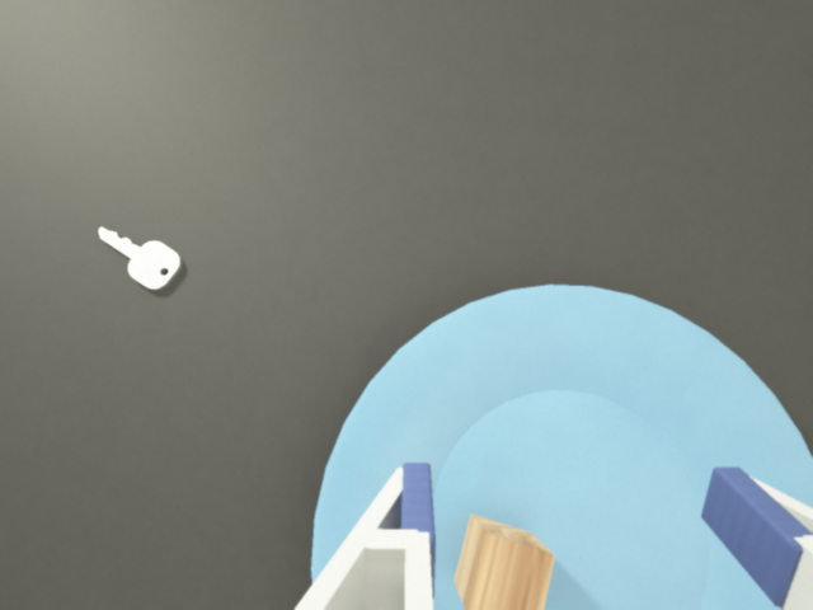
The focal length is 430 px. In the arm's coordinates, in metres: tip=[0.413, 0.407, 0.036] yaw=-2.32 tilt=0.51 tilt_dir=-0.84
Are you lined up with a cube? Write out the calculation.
Cube: at (502, 568)
Going straight down, the gripper lands at: (469, 439)
Offset right in the image ≈ 0.005 m
Offset up in the image ≈ -0.039 m
Image right, in the arm's axes = (cos(yaw), sin(yaw)) = (cos(-2.32), sin(-2.32)) = (-0.681, -0.732)
Image up, in the arm's axes = (-sin(yaw), cos(yaw)) = (0.732, -0.681)
Move = offset right × image right + offset up × image up = 0.005 × (-0.681, -0.732) + (-0.039) × (0.732, -0.681) = (-0.032, 0.023) m
Target = tip + move = (0.413, 0.407) + (-0.032, 0.023) = (0.381, 0.430) m
Length of the move = √((-0.032)² + 0.023²) = 0.039 m
Lined up (within 0.02 m)? 0.039 ≥ 0.02, so no
